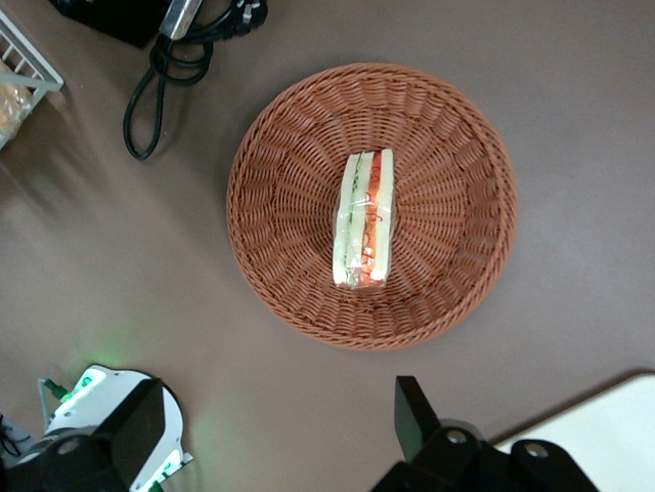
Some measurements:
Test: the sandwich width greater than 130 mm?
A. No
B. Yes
A.
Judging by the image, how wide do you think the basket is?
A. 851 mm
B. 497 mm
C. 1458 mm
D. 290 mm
D.
